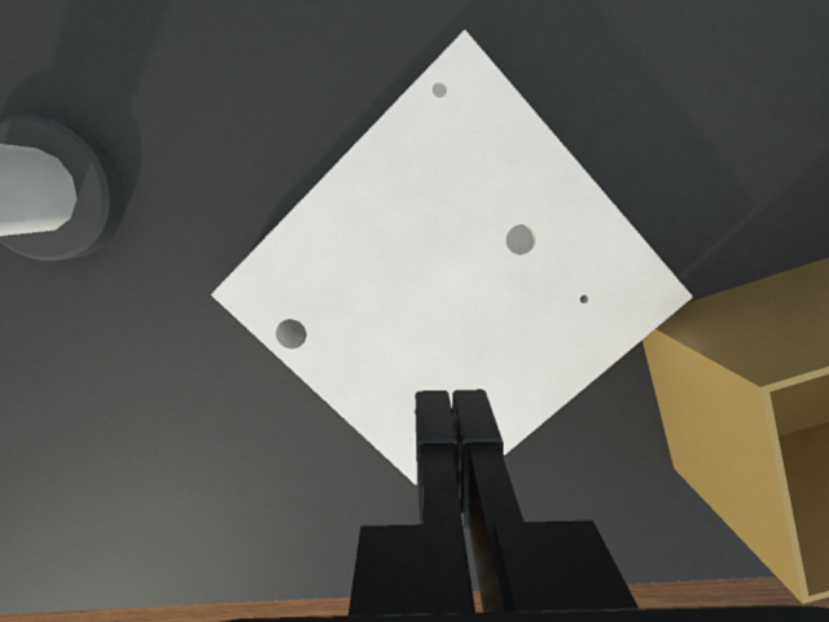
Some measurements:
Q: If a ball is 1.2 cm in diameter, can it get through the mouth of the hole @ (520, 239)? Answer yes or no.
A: yes
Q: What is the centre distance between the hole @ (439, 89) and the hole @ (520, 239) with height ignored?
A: 9.9 cm
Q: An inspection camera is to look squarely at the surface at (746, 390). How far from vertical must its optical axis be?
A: 90 deg
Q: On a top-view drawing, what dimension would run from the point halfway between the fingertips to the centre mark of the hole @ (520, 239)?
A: 6.7 cm
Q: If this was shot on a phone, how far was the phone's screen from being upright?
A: 77 deg
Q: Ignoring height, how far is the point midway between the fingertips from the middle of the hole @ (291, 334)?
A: 9.2 cm
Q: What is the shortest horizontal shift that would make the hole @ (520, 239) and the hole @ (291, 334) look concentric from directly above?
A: 15.6 cm
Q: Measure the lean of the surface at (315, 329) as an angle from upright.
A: 90 deg
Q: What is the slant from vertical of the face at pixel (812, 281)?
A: 0 deg
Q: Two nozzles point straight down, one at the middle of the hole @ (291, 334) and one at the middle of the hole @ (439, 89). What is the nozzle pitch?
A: 17.3 cm
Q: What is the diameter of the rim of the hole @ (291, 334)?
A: 2.0 cm
